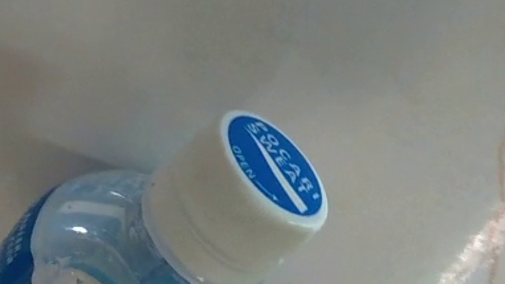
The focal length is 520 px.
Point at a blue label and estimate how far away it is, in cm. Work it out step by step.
Pixel: (271, 161)
Opposite edges: (233, 118), (316, 213)
Apparent size = √((316 − 233)² + (213 − 118)²) = 126 px
Actual size ≈ 2.5 cm
Depth = focal length × actual size / apparent size = 520 × 2.5 / 126 = 10.3 cm
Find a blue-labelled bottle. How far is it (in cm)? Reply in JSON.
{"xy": [155, 260], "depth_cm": 10.8}
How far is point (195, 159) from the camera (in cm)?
10.4
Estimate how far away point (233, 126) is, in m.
0.106
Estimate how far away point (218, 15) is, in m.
0.122
